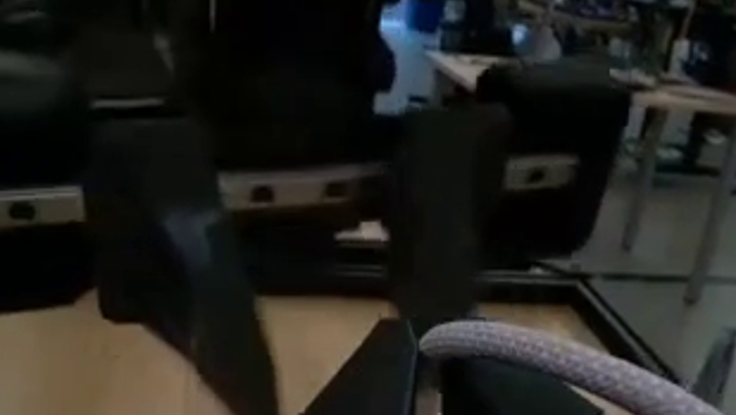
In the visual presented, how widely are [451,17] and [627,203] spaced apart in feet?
4.904

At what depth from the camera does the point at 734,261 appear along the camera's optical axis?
320.1 centimetres

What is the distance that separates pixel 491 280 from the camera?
0.608 metres

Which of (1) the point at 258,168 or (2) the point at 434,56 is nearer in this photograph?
(1) the point at 258,168

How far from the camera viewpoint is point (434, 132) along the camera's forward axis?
204 millimetres

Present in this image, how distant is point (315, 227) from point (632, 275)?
2921 mm

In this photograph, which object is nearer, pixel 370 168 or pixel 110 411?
pixel 370 168

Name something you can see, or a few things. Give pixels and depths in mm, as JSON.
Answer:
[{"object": "bend", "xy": [465, 349], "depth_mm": 90}]

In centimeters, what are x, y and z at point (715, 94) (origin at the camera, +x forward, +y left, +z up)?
(275.2, -124.0, 40.3)

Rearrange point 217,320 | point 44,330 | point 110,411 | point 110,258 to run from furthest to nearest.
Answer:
point 44,330 > point 110,411 > point 110,258 > point 217,320

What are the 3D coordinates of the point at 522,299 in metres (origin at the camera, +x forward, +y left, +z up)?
(0.611, -0.123, -0.073)

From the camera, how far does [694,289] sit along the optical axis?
282.9 cm

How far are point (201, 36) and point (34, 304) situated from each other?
0.086 meters

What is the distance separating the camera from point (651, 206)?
3.699 m

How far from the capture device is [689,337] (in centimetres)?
252.4

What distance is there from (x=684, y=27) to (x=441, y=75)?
5.285ft

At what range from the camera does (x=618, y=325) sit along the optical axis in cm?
56.0

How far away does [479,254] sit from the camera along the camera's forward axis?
0.187 m
